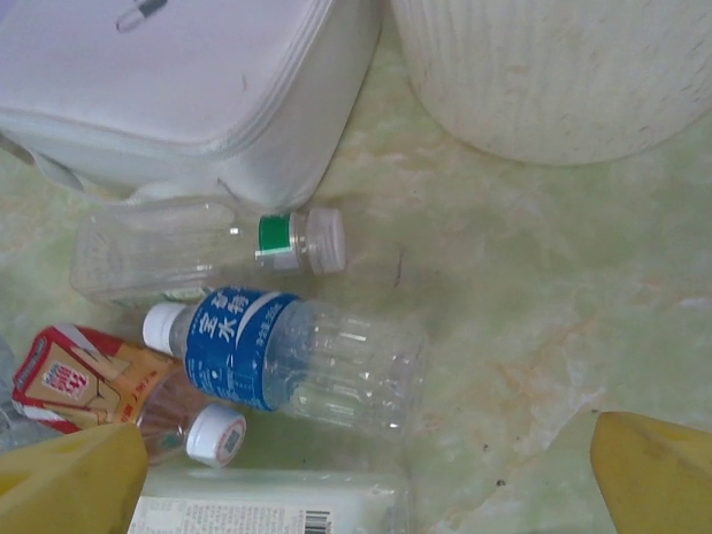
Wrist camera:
Depth-wise, the point at 687,327 exceeds the ribbed cream bin at 563,69 by 3.2 cm.
For the point at 157,79 versus the point at 288,481, the deeper object is the point at 157,79.
Of the point at 362,364 and the point at 18,373, the one farther from the camera is the point at 18,373.
The camera is separated from the point at 297,226 by 26.9 cm.
